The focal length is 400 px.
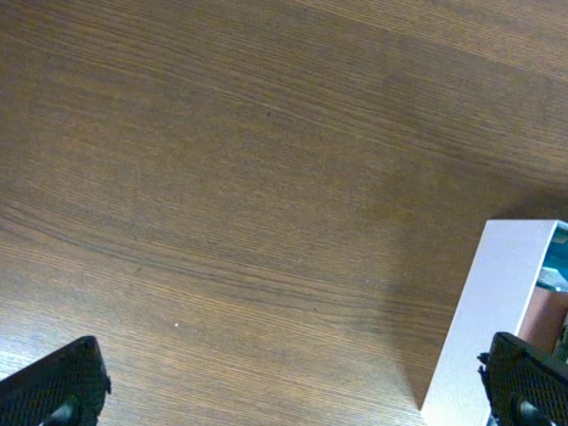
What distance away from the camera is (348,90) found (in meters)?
0.36

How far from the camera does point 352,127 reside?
0.36 m

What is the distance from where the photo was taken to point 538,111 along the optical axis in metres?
0.36

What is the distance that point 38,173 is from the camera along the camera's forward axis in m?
0.36

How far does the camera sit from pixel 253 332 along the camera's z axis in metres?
0.36

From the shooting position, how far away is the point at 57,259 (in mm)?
358

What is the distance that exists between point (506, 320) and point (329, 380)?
16.1cm

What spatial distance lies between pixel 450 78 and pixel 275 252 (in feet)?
0.76

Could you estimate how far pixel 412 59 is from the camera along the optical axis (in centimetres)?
36.4

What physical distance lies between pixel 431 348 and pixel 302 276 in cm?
13.6

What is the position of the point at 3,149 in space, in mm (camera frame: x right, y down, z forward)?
(-251, -57, 361)

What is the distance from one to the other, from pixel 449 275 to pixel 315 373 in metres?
0.15

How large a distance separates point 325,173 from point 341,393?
7.91 inches

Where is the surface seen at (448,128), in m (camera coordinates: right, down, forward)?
(0.154, -0.079, 0.362)

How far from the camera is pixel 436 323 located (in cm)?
35.7

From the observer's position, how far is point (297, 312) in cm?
35.7

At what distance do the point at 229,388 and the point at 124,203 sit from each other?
19.1 cm

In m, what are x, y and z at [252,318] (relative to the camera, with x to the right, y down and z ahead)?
(-0.028, 0.095, 0.357)
